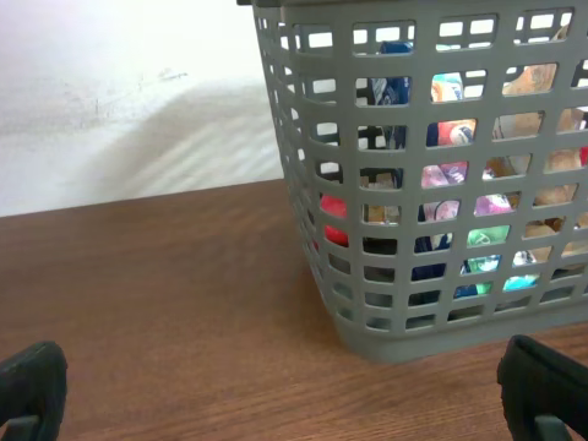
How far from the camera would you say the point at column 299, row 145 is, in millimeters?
241 millimeters.
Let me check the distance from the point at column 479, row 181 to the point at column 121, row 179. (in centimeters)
52.5 centimeters.
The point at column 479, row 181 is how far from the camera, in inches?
8.1 inches.
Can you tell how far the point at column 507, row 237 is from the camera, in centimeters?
23.5 centimeters.
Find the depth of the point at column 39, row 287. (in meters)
0.427 meters.
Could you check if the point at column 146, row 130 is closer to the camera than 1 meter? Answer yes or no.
Yes.
